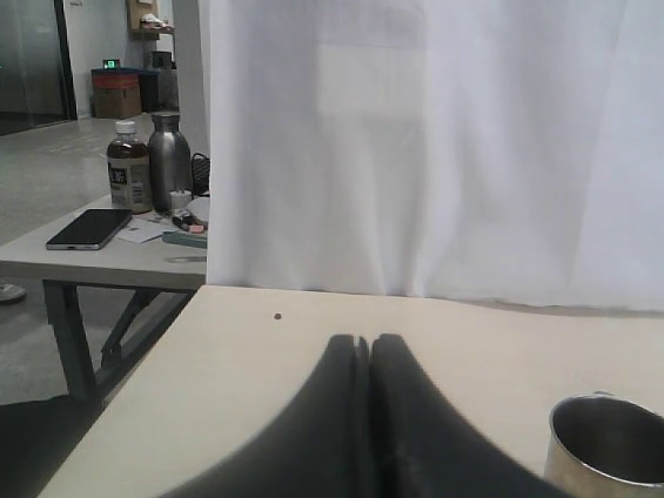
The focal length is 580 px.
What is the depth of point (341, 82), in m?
0.629
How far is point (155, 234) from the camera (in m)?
0.944
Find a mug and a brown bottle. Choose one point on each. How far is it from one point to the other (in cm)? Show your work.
Mug: pixel (617, 456), depth ≈ 39.7 cm
Brown bottle: pixel (129, 183), depth ≈ 102.7 cm
Offset in the image plane ≈ 64.8 cm
Depth offset = 102.7 − 39.7 = 63.0 cm
Distance = √(offset in the image plane² + depth offset²) = √(64.8² + 63.0²) = 90.4 cm
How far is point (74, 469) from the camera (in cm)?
42.4
